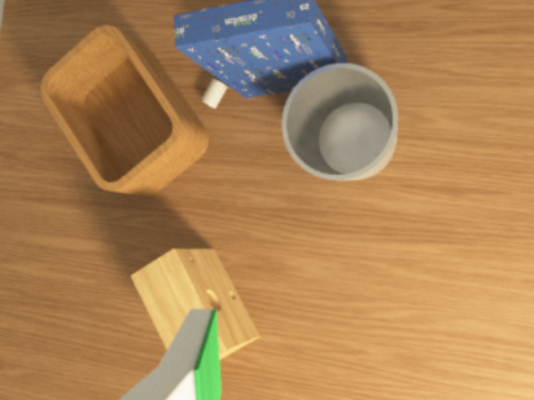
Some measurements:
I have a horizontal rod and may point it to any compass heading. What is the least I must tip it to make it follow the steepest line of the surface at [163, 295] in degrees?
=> 0 deg
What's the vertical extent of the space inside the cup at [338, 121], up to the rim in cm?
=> 6.8 centimeters
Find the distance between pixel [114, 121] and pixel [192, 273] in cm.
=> 18.7 centimeters
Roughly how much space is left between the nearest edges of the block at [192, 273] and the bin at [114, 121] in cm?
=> 7.2 centimeters
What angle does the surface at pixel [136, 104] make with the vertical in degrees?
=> 90 deg
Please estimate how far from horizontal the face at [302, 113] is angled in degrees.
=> 83 deg
